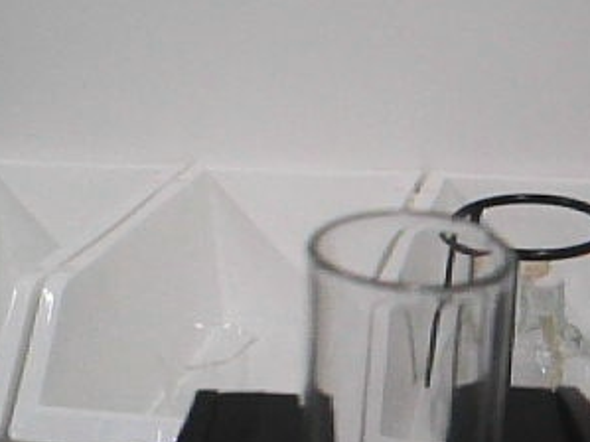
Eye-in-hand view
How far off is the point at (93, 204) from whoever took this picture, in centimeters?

About 67.3 centimeters.

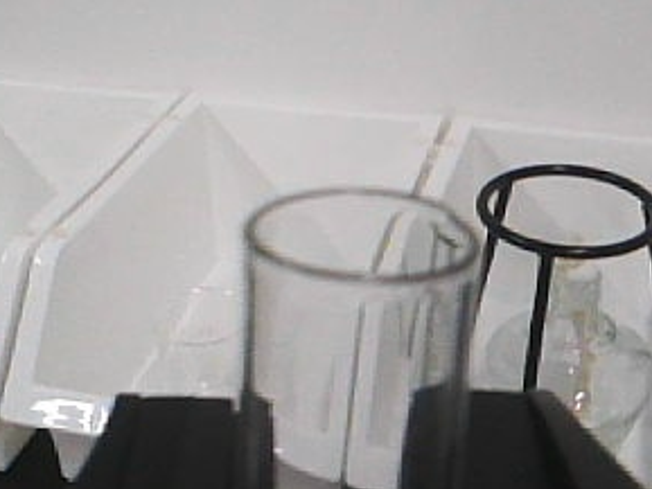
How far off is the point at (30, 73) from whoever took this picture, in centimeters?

About 68.0 centimeters.

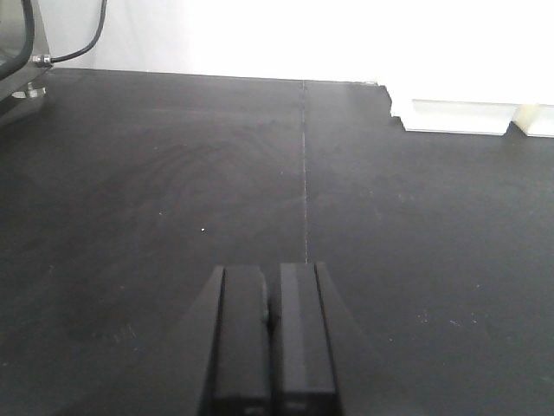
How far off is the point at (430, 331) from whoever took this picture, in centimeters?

About 29.6 centimeters.

